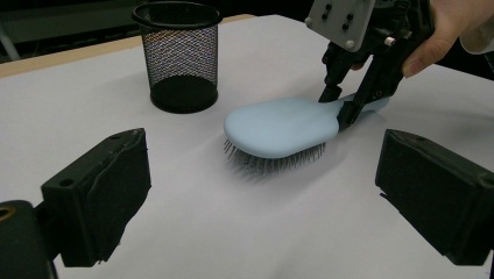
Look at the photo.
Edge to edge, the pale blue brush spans 7.3 cm.
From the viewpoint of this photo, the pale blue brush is 22.7 cm away.
